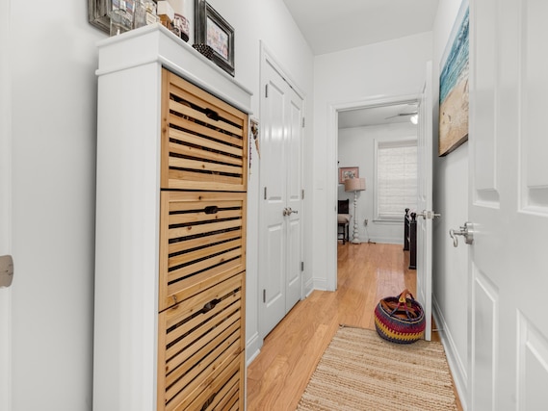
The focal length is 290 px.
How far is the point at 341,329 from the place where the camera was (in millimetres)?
2295

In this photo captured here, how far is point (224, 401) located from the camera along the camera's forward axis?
1143 millimetres

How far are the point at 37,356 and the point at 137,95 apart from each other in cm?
77

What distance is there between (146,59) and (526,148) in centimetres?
90

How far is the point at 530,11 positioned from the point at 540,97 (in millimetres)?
162

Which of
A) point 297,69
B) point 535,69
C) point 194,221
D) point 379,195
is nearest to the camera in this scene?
point 535,69

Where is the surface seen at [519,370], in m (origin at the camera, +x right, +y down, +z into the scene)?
(0.45, 0.30, 0.54)

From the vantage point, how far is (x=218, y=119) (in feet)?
3.54

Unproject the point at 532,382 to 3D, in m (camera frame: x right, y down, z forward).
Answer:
(0.43, 0.29, 0.48)

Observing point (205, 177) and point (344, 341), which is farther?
point (344, 341)

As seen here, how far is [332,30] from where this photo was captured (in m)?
2.86

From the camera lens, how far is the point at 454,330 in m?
1.82

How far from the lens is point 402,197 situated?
251 inches

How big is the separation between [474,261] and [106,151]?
3.79ft

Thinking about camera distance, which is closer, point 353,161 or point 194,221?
point 194,221

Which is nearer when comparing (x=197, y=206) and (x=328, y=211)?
(x=197, y=206)

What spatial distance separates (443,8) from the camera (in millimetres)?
2234

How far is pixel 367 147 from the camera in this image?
6.58 meters

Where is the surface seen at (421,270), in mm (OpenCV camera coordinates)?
(1226, 545, 2426)

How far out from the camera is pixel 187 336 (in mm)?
940

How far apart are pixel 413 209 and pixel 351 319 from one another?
14.4 feet

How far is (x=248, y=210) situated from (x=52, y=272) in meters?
1.13

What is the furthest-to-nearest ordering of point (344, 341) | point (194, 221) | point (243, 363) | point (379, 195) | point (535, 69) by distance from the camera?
point (379, 195) → point (344, 341) → point (243, 363) → point (194, 221) → point (535, 69)
